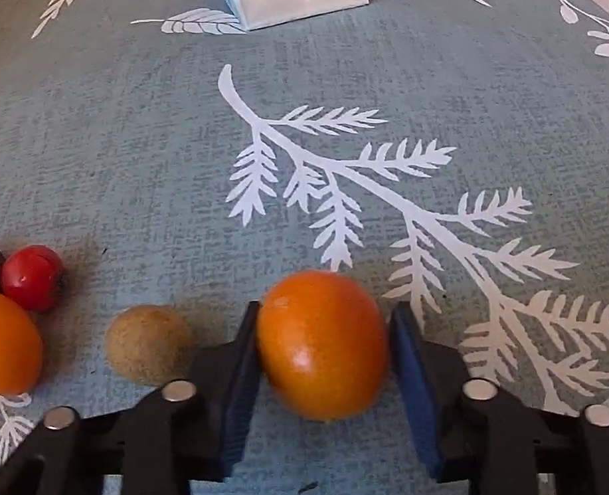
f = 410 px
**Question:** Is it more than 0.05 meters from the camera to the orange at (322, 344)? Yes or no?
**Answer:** yes

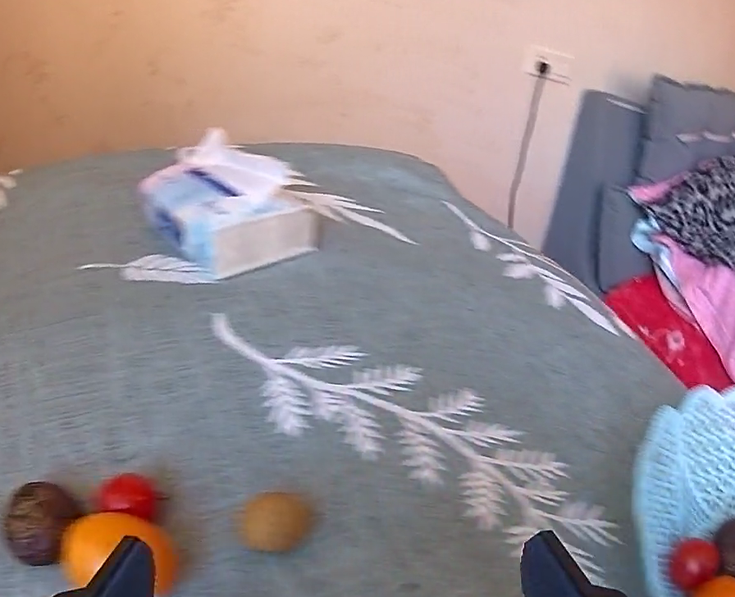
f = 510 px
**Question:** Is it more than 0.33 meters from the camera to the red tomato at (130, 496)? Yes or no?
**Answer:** no

